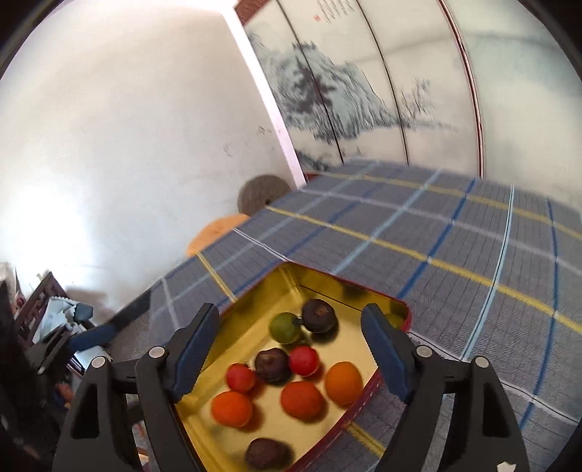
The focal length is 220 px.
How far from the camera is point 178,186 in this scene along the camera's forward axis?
143.6cm

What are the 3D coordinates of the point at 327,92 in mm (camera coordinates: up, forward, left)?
(925, 1097, -226)

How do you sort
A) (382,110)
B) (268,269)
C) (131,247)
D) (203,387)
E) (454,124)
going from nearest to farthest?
1. (203,387)
2. (268,269)
3. (454,124)
4. (382,110)
5. (131,247)

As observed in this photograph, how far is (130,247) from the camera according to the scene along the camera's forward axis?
1.362 meters

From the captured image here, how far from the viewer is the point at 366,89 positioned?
909mm

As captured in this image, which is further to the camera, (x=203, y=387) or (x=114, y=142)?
(x=114, y=142)

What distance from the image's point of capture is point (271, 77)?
4.332ft

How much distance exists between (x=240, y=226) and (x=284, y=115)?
53.80 inches

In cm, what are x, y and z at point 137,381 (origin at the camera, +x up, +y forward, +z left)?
(-4.5, 5.1, 5.1)

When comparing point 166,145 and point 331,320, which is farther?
point 166,145

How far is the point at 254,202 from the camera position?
167.4cm

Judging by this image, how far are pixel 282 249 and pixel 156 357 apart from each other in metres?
0.340

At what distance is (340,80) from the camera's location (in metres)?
0.977

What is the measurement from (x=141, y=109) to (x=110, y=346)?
1927mm

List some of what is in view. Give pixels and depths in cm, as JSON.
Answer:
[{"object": "small orange", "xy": [342, 378], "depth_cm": 15.7}, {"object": "tray", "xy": [254, 309], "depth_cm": 27.3}]

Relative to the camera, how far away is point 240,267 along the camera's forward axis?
0.402 meters

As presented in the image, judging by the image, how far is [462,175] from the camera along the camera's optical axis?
1.311 feet

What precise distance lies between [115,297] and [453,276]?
2026 millimetres
